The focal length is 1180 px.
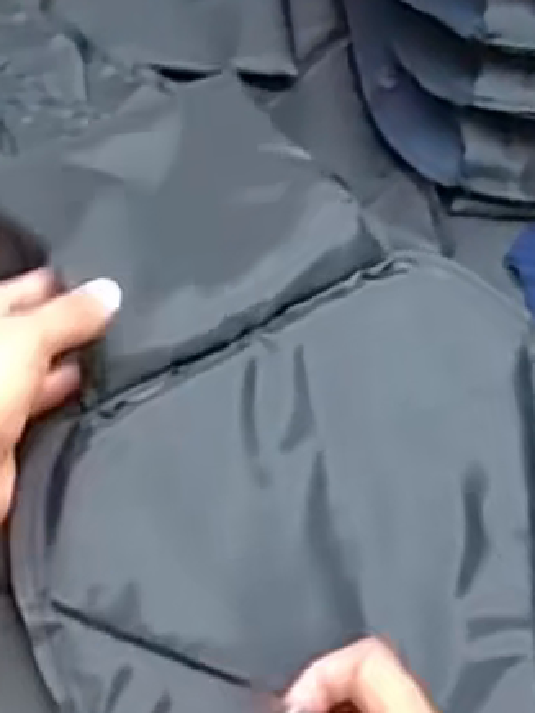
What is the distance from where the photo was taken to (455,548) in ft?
1.64

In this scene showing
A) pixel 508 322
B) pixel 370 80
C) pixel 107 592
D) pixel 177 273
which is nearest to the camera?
pixel 107 592

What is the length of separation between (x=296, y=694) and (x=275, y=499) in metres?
0.08

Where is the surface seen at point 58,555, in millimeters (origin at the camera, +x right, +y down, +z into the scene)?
(-80, 76, 462)

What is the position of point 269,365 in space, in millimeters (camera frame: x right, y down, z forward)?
(1, 3, 504)

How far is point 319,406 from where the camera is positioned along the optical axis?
19.74 inches

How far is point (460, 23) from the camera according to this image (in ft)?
2.08

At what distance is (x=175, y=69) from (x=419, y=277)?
0.22 metres

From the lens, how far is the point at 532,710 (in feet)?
1.57

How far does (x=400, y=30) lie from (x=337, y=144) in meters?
0.08

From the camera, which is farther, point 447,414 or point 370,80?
point 370,80

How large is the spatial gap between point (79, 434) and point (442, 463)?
156 millimetres

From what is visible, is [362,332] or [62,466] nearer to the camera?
[62,466]

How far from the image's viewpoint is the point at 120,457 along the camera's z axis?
18.80 inches

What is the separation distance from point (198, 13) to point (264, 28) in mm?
41

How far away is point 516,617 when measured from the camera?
1.623 feet

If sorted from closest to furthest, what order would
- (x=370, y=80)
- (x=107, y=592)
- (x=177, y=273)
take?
(x=107, y=592) → (x=177, y=273) → (x=370, y=80)

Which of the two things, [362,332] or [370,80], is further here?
[370,80]

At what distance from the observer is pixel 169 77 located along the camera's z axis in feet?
2.21

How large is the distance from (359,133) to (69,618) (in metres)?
0.36

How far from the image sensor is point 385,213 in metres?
0.65

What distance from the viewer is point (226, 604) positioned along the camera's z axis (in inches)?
18.39

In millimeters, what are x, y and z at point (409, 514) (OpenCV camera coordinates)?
(60, 66, 500)
